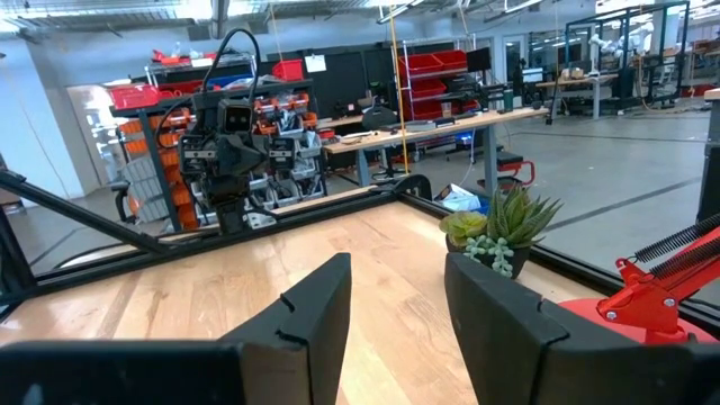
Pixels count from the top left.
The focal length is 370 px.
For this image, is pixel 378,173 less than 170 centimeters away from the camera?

nope

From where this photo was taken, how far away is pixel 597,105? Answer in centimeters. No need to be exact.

524 centimeters

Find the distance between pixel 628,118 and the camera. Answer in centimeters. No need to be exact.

519 centimeters

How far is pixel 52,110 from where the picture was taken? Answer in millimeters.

4558 millimeters

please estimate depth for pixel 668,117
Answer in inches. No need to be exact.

198 inches

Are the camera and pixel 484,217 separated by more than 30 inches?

nope

